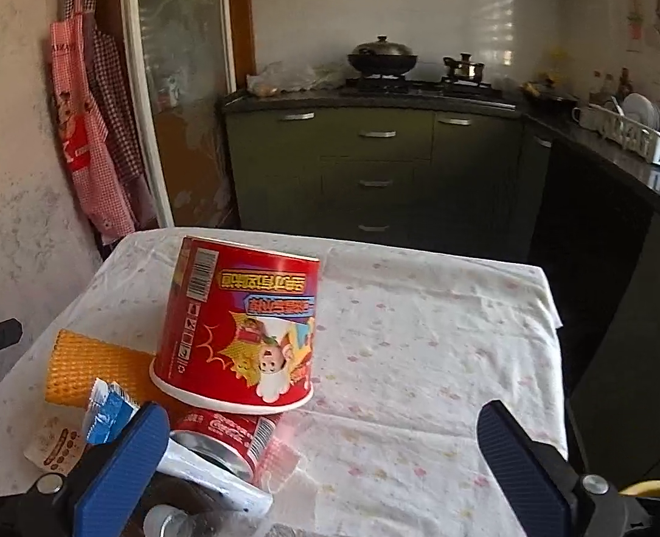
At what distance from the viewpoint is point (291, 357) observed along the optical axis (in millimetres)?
250

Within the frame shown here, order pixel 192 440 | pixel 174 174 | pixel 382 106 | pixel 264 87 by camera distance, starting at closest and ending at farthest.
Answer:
pixel 192 440, pixel 174 174, pixel 382 106, pixel 264 87

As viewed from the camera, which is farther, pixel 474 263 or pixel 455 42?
pixel 455 42

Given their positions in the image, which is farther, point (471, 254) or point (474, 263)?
point (471, 254)

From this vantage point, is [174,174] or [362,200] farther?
[362,200]

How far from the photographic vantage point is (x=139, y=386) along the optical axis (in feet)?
0.82

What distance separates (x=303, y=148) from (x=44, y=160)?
40.11 inches

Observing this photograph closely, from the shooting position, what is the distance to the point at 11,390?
0.30 meters

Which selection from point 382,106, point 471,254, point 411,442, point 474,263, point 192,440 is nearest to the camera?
point 192,440

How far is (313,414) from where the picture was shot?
11.67 inches

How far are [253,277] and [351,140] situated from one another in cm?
137.6

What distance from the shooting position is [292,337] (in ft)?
0.82

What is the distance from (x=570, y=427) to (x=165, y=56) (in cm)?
175.1

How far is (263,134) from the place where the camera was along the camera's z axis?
1508 millimetres

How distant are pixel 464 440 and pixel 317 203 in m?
1.46

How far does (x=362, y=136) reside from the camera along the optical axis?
147.6 centimetres

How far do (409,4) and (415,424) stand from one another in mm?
1985

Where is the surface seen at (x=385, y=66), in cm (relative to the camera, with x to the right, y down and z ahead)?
(24.5, -89.8, 146.9)

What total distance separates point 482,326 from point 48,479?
396mm

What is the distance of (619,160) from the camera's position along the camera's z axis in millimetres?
804

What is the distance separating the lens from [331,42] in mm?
1693

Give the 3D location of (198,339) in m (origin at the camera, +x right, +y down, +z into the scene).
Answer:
(-0.084, 0.045, 0.227)

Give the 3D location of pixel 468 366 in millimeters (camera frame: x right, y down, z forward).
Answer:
(134, 92, 333)
